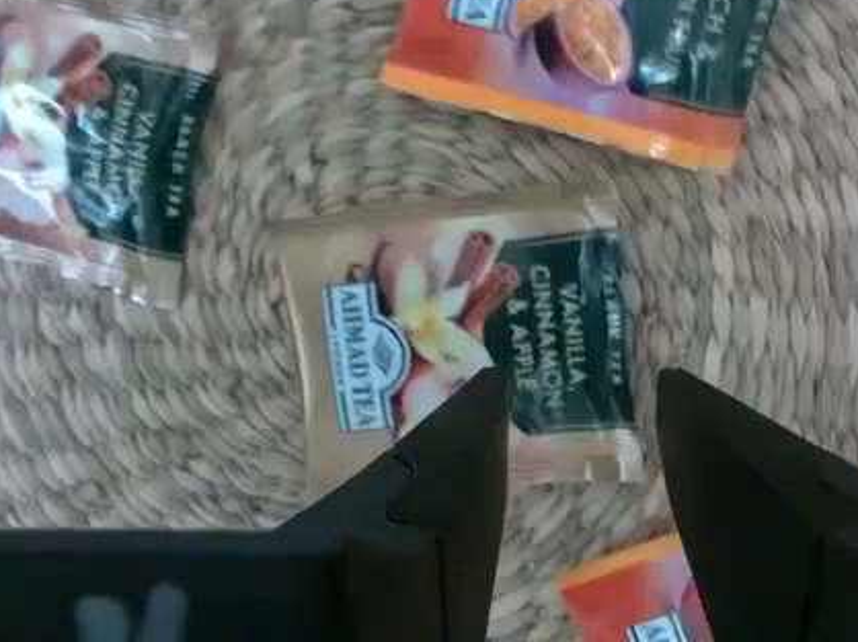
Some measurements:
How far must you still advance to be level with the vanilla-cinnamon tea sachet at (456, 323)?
42mm
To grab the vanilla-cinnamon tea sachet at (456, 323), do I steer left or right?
Left
